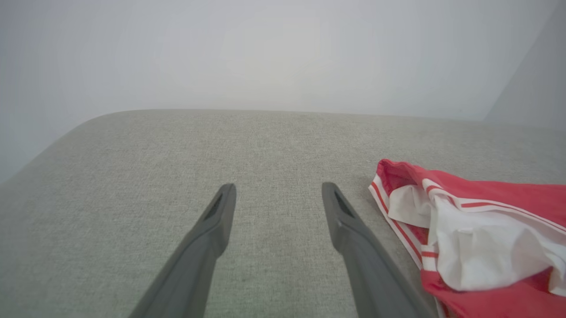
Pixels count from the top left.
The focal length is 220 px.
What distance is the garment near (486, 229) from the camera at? 0.143 m
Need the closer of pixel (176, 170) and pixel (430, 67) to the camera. pixel (176, 170)
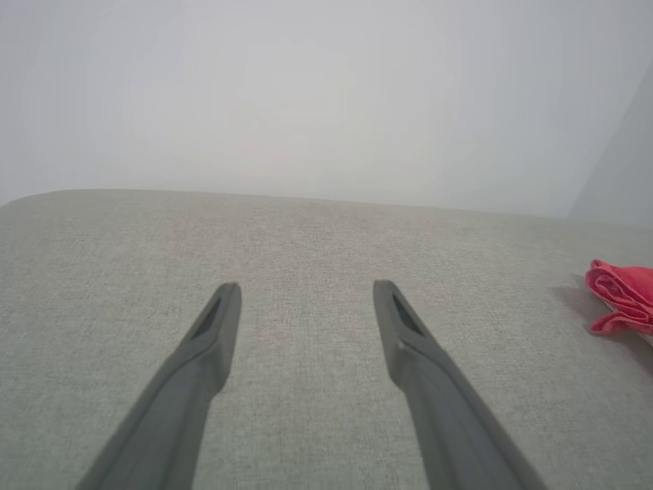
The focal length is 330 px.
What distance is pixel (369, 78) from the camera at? 0.558 m
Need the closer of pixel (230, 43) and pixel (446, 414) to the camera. pixel (446, 414)
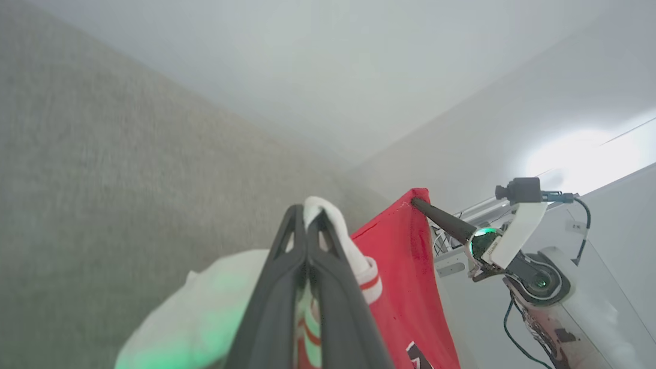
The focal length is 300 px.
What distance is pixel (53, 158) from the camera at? 0.157 m
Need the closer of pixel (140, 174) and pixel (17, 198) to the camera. pixel (17, 198)
